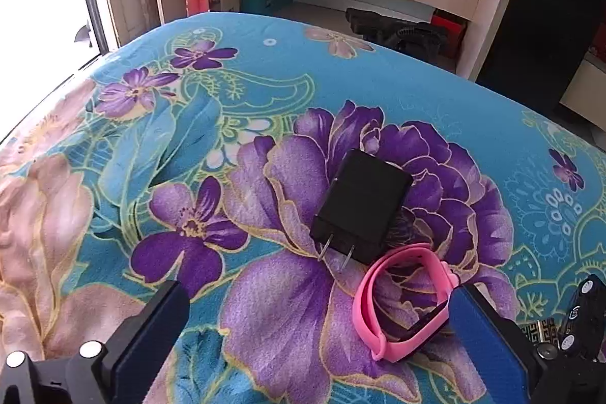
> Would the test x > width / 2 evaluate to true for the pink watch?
yes
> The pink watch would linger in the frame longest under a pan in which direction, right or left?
right
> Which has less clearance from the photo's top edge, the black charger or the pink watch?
the black charger
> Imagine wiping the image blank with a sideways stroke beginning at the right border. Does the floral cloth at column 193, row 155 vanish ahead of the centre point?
no
